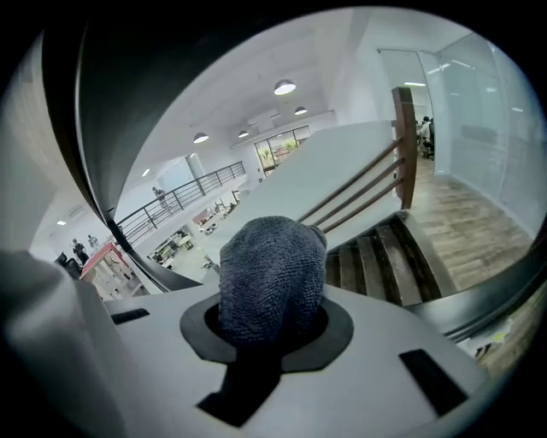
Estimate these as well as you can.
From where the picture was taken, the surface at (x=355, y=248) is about 147.7 cm away.
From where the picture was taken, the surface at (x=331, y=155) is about 120.5 cm away.
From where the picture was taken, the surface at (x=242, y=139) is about 683.5 cm away.
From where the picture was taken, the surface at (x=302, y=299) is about 7.9 cm away.
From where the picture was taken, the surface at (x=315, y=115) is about 512.6 cm away.
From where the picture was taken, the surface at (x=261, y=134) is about 643.3 cm away.
